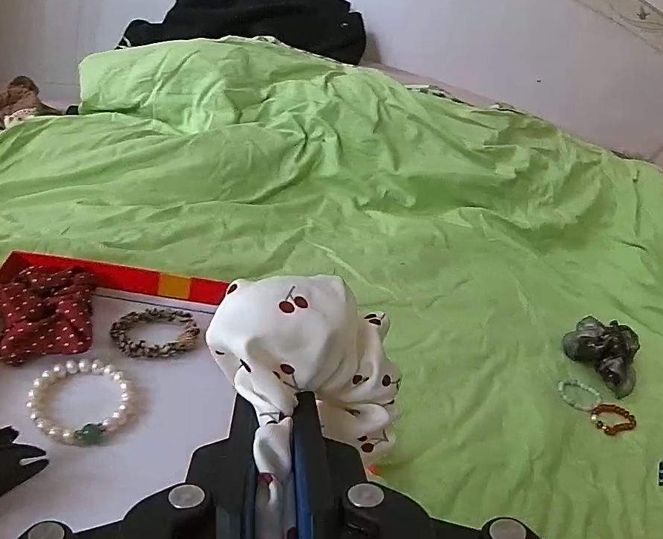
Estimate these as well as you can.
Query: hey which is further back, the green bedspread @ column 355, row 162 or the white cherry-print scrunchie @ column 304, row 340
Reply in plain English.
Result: Ranking the green bedspread @ column 355, row 162 and the white cherry-print scrunchie @ column 304, row 340 by depth, the farther comes out as the green bedspread.
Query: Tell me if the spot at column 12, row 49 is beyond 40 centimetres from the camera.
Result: Yes
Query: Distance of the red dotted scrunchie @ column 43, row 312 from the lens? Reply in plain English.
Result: In this image, the depth of the red dotted scrunchie @ column 43, row 312 is roughly 26.1 centimetres.
